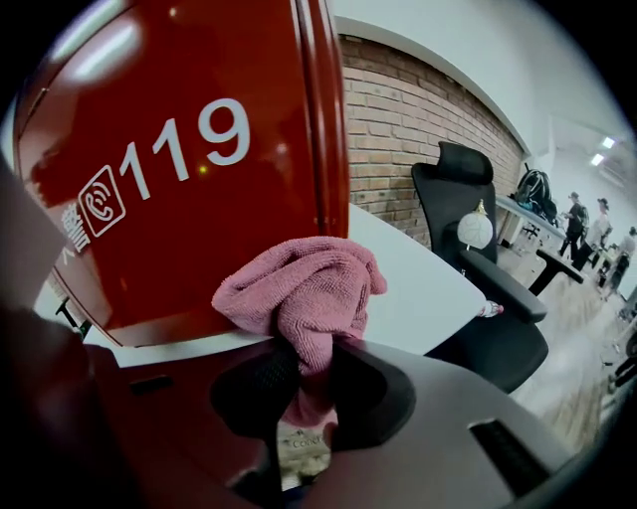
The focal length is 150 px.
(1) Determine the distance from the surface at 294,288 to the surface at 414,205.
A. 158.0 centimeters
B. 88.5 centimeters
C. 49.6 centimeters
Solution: B
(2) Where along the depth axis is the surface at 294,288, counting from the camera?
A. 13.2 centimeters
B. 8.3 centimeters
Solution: B
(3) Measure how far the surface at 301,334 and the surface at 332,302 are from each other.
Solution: 2.4 centimeters
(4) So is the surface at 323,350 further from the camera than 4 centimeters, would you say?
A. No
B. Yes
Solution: B
